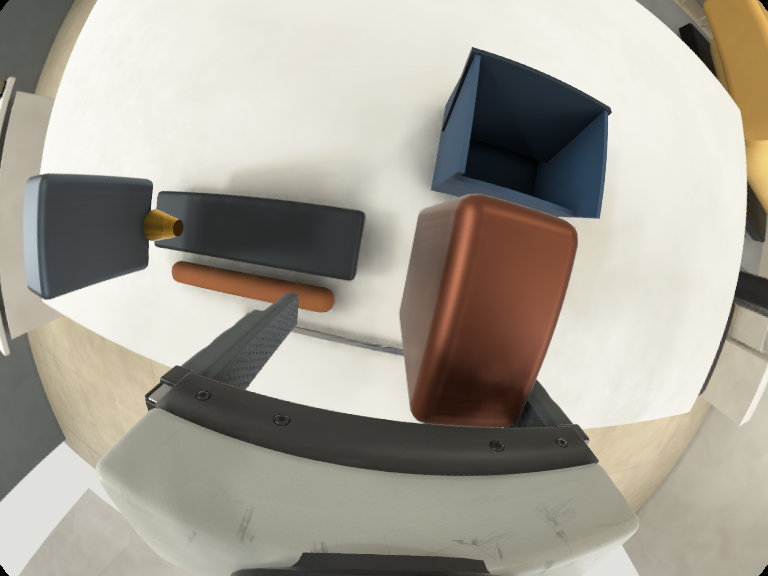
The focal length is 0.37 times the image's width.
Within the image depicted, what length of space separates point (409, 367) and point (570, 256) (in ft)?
0.27

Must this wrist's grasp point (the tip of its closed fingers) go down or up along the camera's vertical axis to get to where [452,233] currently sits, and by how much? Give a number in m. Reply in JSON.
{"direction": "up", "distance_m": 0.045}

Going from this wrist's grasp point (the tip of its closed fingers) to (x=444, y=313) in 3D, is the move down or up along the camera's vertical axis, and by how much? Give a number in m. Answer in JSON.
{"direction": "up", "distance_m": 0.019}

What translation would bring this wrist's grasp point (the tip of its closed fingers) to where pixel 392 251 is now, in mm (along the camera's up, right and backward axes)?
(66, 9, -98)

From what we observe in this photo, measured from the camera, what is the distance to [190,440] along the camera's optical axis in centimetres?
4.7

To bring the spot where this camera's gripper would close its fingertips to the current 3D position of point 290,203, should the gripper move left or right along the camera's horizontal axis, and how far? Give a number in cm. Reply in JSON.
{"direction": "left", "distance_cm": 9.1}

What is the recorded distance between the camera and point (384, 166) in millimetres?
283

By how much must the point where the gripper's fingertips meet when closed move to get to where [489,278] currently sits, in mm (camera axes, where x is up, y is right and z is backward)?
(30, 33, 120)

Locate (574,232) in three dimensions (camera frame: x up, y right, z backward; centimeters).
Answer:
(2.0, 6.7, -8.4)

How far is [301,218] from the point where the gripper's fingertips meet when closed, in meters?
0.13

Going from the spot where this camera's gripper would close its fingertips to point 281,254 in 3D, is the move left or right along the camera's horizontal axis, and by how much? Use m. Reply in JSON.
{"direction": "left", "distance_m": 0.102}

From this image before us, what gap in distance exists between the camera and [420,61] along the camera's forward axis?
0.25 meters

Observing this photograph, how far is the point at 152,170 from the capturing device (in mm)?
279

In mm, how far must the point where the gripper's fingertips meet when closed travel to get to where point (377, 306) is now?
113

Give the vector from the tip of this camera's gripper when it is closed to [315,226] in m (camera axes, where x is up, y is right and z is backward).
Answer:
(0.086, -0.065, -0.056)

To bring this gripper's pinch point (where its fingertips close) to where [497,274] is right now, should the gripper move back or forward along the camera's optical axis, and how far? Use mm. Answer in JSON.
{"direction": "back", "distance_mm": 120}

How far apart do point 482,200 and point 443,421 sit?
0.08 meters

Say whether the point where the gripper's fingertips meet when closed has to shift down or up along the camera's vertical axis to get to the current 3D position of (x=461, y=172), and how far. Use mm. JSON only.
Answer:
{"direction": "up", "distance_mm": 101}

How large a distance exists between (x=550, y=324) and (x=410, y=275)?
0.11 metres

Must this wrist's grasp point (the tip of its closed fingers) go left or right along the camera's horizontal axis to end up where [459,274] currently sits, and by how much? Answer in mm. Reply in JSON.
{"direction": "right", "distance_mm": 24}
